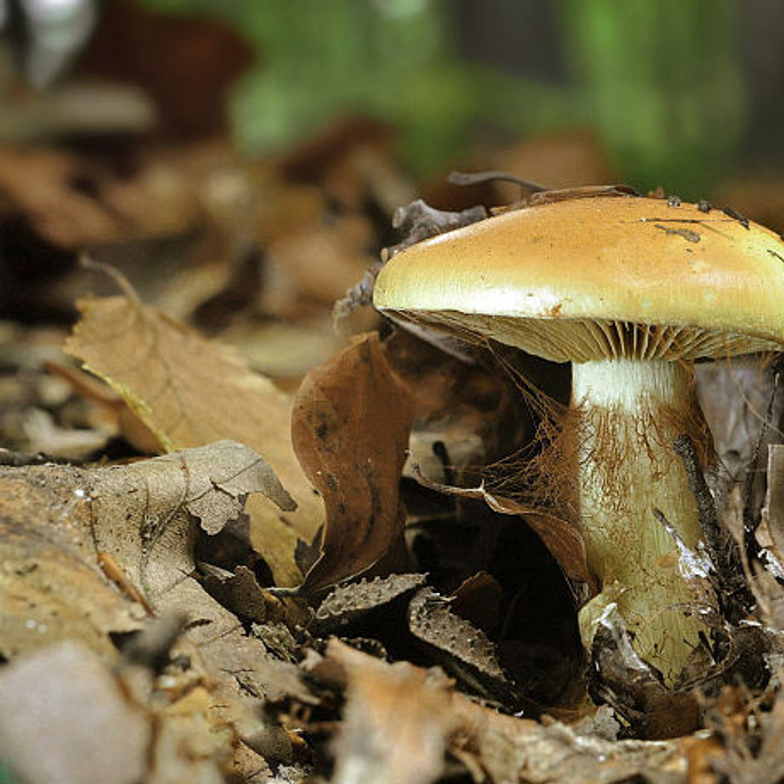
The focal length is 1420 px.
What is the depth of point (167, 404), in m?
0.259
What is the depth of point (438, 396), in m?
0.265
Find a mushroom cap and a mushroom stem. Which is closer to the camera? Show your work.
Mushroom cap: pixel (622, 285), depth ~ 19.9 cm
Mushroom stem: pixel (631, 496), depth ~ 23.3 cm
Depths: 19.9 < 23.3
Closer: mushroom cap
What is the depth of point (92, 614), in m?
0.184
